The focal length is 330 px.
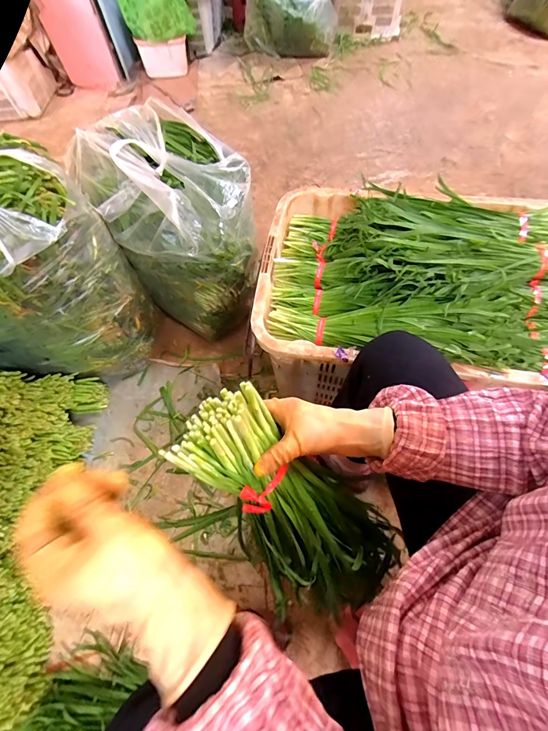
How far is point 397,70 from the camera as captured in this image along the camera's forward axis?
1729 millimetres

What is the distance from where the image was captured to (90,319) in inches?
29.66

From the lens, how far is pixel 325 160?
141.3cm

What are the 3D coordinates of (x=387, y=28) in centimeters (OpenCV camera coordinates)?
(63.6, -189.1, 184.4)

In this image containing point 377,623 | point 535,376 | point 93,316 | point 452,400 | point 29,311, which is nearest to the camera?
point 377,623

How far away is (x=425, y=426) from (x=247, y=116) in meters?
1.80

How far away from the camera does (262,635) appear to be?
0.757 ft

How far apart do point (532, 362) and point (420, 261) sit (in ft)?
0.85

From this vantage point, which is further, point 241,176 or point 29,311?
point 241,176

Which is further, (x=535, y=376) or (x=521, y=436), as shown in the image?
(x=535, y=376)

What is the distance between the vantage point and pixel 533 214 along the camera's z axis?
0.69m

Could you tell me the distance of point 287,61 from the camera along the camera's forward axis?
1810mm

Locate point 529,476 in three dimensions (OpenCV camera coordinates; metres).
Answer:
(0.254, 0.110, 0.327)

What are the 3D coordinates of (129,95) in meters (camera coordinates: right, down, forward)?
(-0.765, -1.430, 1.741)

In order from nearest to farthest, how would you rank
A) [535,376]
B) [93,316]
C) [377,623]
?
1. [377,623]
2. [535,376]
3. [93,316]

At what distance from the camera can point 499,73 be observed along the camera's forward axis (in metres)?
1.71

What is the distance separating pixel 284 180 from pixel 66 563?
1.48 meters

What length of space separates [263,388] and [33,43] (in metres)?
2.17

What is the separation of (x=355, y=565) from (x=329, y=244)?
619 millimetres

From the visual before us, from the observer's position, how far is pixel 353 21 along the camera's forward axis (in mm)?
1850

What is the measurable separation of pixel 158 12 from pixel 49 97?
695 millimetres

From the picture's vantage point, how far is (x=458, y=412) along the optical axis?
0.36 metres
